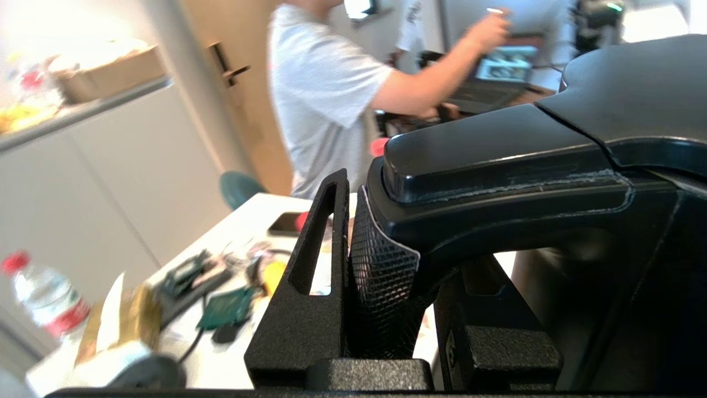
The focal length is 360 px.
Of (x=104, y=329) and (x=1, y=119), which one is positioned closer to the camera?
(x=104, y=329)

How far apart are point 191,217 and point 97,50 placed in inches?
35.88

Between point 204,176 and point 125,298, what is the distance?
1493 mm

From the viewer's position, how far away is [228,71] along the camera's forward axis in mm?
2160

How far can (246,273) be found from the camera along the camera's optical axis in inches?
26.95

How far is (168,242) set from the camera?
1.87 meters

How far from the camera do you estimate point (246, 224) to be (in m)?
0.91

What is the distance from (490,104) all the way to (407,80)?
18.93 inches

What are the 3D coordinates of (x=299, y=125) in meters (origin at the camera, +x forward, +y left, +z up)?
(0.977, 0.151, 0.214)

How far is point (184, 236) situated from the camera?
76.23 inches

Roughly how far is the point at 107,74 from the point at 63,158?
1.393ft

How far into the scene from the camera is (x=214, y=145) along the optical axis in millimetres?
2193

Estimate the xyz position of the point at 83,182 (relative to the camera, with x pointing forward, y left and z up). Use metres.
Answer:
(1.555, 1.184, 0.096)

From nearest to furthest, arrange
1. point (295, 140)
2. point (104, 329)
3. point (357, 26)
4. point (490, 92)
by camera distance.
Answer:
point (104, 329) < point (295, 140) < point (490, 92) < point (357, 26)

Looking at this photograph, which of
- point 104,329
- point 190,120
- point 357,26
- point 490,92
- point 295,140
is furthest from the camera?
point 357,26

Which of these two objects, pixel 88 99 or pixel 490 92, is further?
pixel 88 99

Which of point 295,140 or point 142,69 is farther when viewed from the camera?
point 142,69

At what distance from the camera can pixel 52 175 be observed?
1.47m

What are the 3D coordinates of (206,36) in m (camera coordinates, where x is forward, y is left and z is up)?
(2.023, 0.842, 0.951)

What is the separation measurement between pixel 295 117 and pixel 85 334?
0.65 meters

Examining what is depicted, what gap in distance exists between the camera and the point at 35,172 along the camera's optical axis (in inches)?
56.01

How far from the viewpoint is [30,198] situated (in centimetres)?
141.9

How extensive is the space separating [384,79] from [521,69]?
0.68 metres
